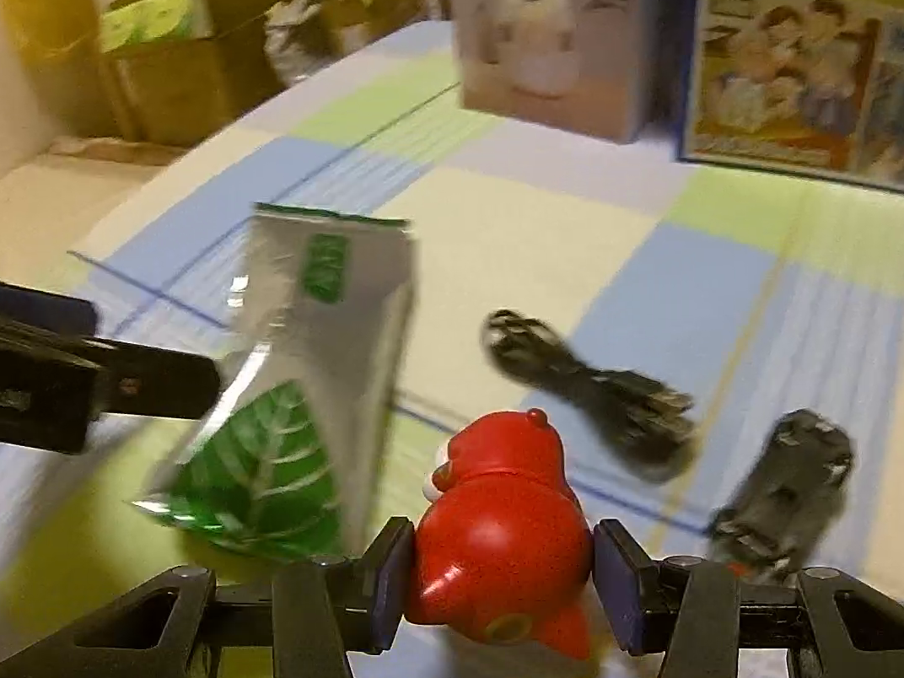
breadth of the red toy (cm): 3.6
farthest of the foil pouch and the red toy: foil pouch
